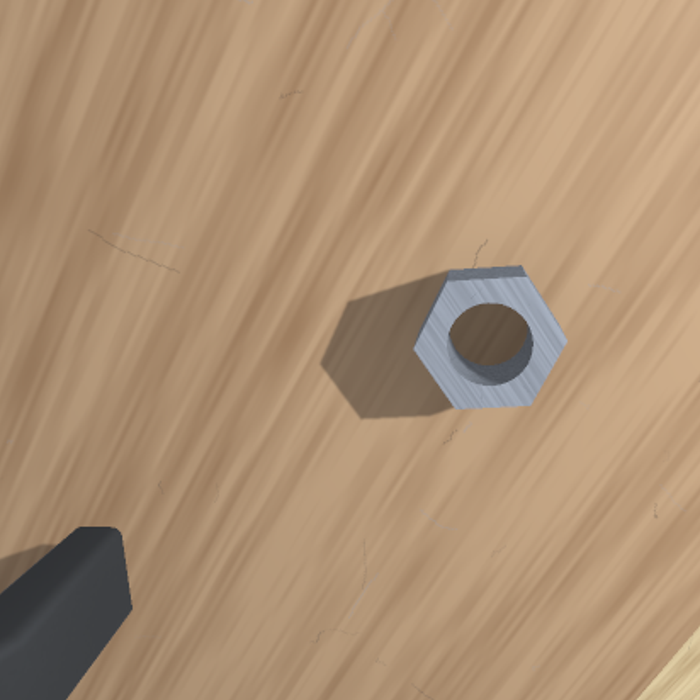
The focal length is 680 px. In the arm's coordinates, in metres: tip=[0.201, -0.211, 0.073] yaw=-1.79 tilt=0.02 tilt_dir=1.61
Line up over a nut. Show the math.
Nut: pixel (503, 376)
Spot straight below the gripper: (462, 385)
Error right in the image ≈ 0.012 m
Error up in the image ≈ 0.001 m
Image right, in the arm's axes = (cos(yaw), sin(yaw)) = (cos(-1.79), sin(-1.79)) = (-0.217, -0.976)
Image up, in the arm's axes = (-sin(yaw), cos(yaw)) = (0.976, -0.217)
Move = error right · image right + error up · image up = 0.012 · (-0.217, -0.976) + 0.001 · (0.976, -0.217) = (-0.002, -0.012) m
New position = tip + move = (0.201, -0.211) + (-0.002, -0.012) = (0.199, -0.223) m
Length of the move = √((-0.002)² + (-0.012)²) = 0.012 m
Lined up to begin with (within 0.02 m)? 0.012 < 0.02, so yes
